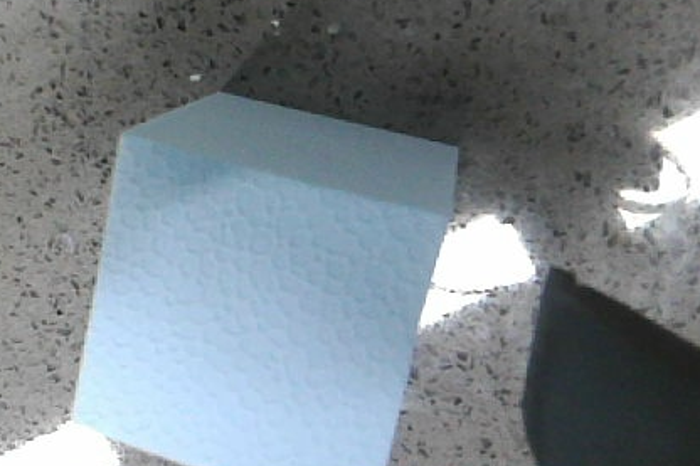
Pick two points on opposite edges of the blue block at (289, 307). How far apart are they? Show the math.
Actual size ≈ 5.7 cm
Opposite edges: (101, 260), (413, 338)
Size in the image = √((413 − 101)² + (338 − 260)²) = 322 px
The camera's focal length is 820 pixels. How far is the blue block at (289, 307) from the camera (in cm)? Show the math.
Distance = focal length × actual size ÷ size in the image = 820 × 5.7 ÷ 322 = 14.5 cm
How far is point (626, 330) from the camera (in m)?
0.08
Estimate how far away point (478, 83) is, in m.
0.19
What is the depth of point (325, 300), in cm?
14.2
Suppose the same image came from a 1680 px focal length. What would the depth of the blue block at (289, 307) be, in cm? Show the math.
Distance = focal length × actual size ÷ size in the image = 1680 × 5.7 ÷ 322 = 29.7 cm
